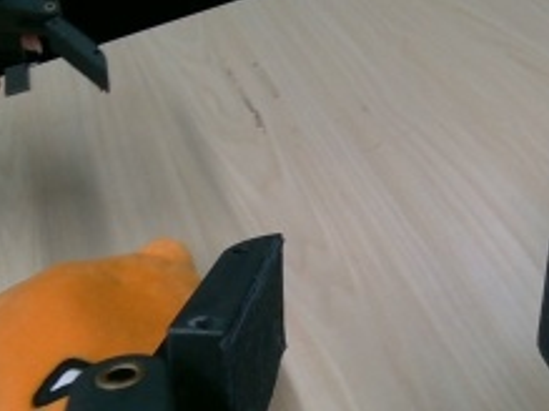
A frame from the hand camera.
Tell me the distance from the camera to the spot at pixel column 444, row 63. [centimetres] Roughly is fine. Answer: 46cm
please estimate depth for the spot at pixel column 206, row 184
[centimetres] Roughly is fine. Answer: 42cm
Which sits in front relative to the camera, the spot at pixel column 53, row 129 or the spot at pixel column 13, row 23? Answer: the spot at pixel column 13, row 23
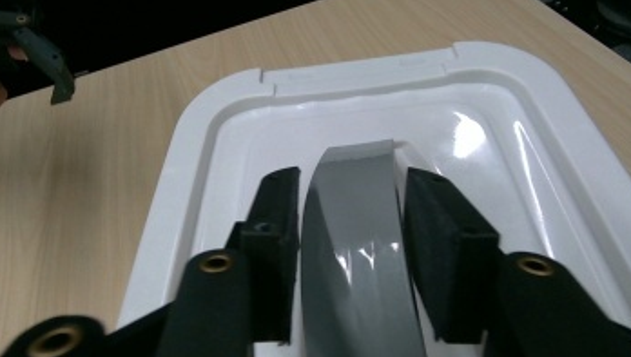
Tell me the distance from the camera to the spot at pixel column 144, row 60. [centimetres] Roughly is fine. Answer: 45cm
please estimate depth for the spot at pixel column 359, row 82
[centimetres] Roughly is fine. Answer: 19cm
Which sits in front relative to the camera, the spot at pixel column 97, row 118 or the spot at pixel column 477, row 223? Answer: the spot at pixel column 477, row 223
